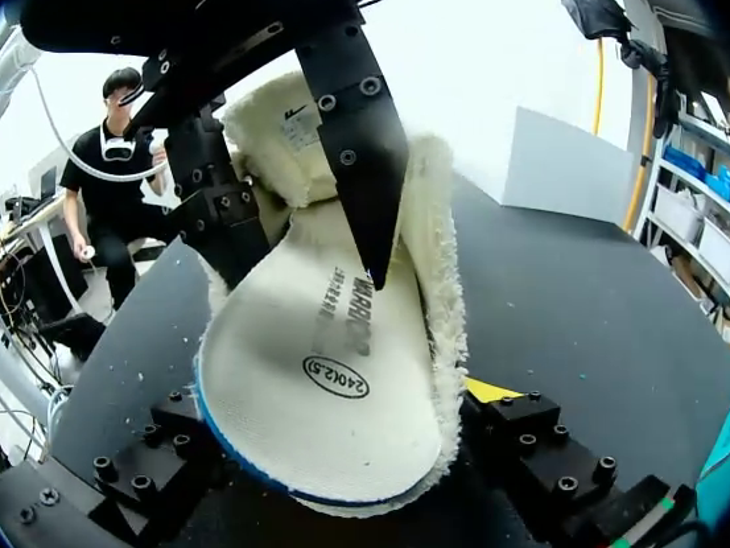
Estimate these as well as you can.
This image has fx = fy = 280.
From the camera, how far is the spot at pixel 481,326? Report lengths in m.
0.157
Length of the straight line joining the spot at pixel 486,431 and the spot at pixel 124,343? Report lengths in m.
0.202
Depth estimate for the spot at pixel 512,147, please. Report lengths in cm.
29.6
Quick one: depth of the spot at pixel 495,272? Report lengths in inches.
8.1
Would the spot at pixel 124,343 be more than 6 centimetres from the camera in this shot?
yes
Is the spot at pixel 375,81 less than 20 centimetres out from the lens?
yes
